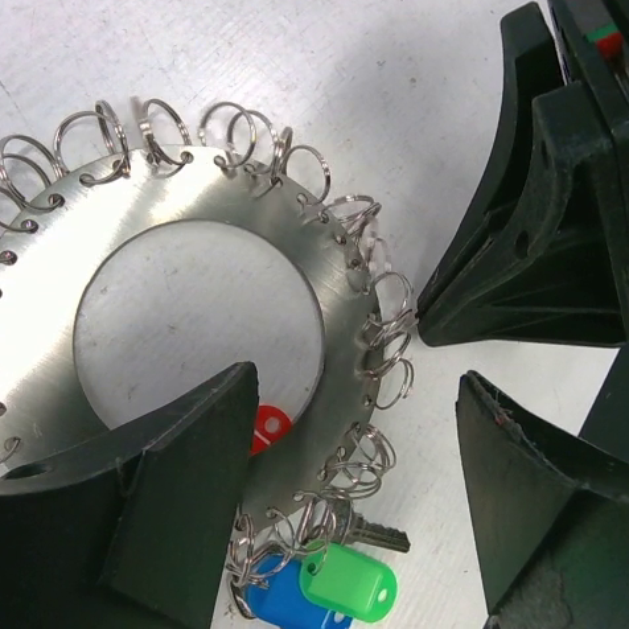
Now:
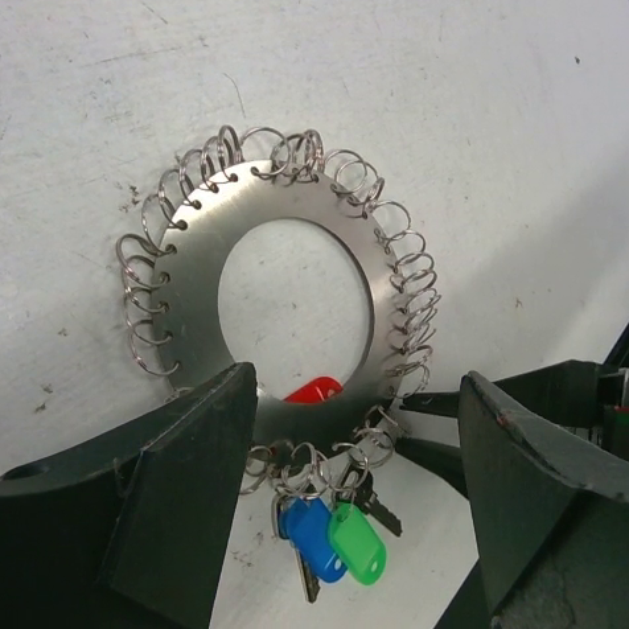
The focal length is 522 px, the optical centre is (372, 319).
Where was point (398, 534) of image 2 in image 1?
[405, 549]
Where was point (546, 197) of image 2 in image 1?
hidden
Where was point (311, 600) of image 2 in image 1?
out of view
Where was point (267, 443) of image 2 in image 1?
hidden
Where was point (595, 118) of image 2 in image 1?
out of view
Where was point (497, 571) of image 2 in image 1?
on the gripper
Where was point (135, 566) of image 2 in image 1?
on the gripper
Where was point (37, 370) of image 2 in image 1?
out of view
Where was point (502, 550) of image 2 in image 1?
on the gripper
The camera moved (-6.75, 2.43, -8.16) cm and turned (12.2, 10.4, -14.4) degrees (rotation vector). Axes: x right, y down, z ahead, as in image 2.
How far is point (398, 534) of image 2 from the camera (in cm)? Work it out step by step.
In image 1: (405, 549)
Lens distortion: small
Corrected for the turn = (405, 549) rotated by (-12.2, -10.4, 14.4) degrees = (226, 691)
Parallax in x = 226 − 398 = -172 px
Pixels from centre = 226 − 372 = -146 px
Depth = (focal length × move right − pixels from centre × move ahead) ÷ parallax = (522 × (-6.75) − (-146) × (-8.16)) ÷ (-172) = (-3523.5 − 1191.36) ÷ (-172) = -4714.86 ÷ (-172) = 27.4 cm
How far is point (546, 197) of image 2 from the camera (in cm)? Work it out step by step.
In image 1: hidden, so can't triangulate
Depth by eye ≈ 41.2 cm
